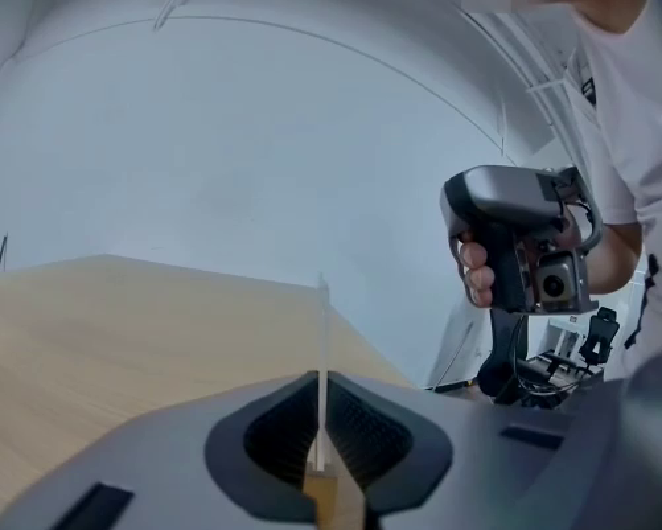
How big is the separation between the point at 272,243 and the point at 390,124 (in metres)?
0.910

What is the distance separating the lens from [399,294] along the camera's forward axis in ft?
3.743

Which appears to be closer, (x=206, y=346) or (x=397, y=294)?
(x=206, y=346)

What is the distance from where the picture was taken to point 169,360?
0.203 metres

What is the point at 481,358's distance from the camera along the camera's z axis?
167.1cm

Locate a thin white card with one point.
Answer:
[320,337]

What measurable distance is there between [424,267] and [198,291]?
3.841 ft

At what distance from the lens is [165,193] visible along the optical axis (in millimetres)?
676

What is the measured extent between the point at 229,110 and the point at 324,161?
19.77 inches

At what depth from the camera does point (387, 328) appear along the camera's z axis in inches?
45.43

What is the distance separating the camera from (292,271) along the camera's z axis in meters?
0.913

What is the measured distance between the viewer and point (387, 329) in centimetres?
115.6

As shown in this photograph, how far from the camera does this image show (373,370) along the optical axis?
1.106 feet

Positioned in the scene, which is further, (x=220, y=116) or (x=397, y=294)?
(x=397, y=294)

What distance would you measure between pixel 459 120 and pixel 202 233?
1758 millimetres

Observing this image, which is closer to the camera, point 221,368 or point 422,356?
point 221,368

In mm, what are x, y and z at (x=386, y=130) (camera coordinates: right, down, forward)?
(309, -736, 967)

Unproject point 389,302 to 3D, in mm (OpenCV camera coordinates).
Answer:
(337, 213, 1124)
